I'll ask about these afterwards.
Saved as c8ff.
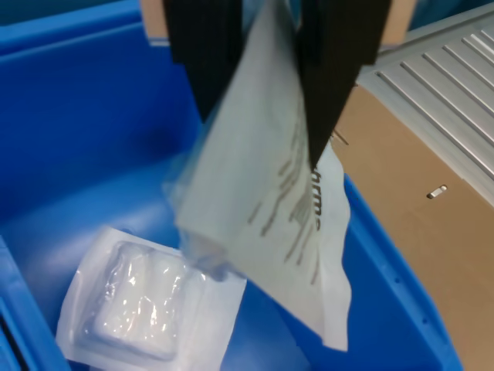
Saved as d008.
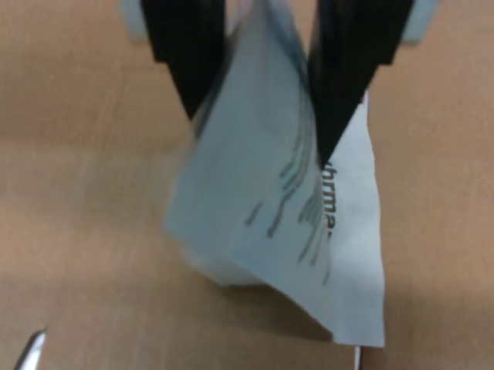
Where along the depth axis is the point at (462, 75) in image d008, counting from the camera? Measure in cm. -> 15.3 cm
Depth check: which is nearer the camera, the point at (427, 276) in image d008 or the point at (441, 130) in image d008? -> The point at (427, 276) in image d008
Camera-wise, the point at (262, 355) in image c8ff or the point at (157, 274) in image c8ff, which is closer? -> The point at (157, 274) in image c8ff
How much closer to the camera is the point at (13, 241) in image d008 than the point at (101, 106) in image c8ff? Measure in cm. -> 13.8 cm
